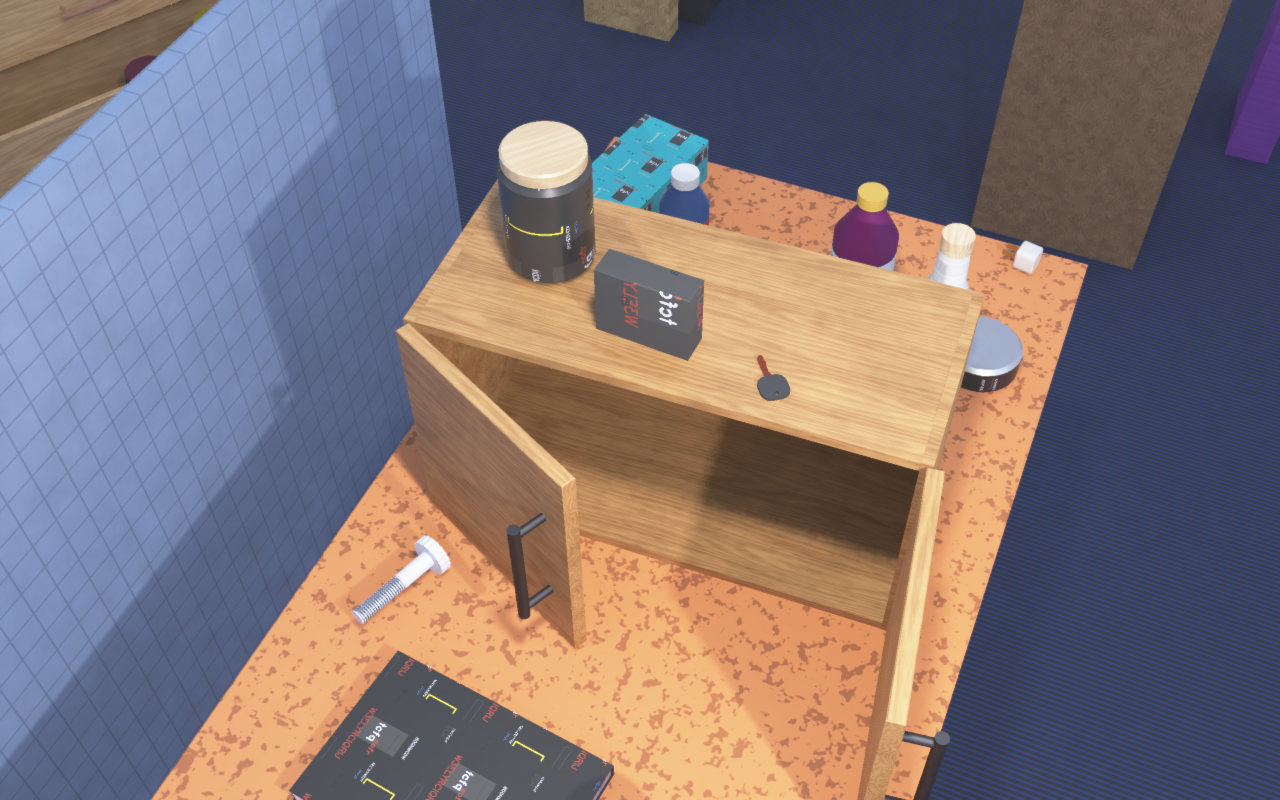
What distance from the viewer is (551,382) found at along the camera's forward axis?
1429 mm

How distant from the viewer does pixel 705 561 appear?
1282 mm

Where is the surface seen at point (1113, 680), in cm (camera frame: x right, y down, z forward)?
(77.8, 46.1, 224.0)

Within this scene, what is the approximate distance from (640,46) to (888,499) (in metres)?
2.298

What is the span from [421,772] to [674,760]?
0.213 metres

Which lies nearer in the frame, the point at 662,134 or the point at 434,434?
the point at 434,434

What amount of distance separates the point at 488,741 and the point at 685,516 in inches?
11.60

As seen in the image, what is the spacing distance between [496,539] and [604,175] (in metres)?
0.514

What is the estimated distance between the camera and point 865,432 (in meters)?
1.079

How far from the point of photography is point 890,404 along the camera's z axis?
1097 mm

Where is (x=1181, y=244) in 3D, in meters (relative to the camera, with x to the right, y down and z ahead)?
(1.158, -0.332, 2.916)

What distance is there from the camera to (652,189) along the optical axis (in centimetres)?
155.2

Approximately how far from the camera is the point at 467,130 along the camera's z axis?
3.183m

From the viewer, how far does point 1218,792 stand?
6.933 ft

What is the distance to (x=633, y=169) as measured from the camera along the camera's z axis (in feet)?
5.166

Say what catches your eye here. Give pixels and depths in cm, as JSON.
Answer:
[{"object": "key", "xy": [771, 383], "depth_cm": 110.9}, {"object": "box", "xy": [649, 304], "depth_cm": 109.9}]

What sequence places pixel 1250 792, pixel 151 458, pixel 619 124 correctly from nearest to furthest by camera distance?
pixel 151 458
pixel 1250 792
pixel 619 124

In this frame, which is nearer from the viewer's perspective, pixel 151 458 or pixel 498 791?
pixel 498 791
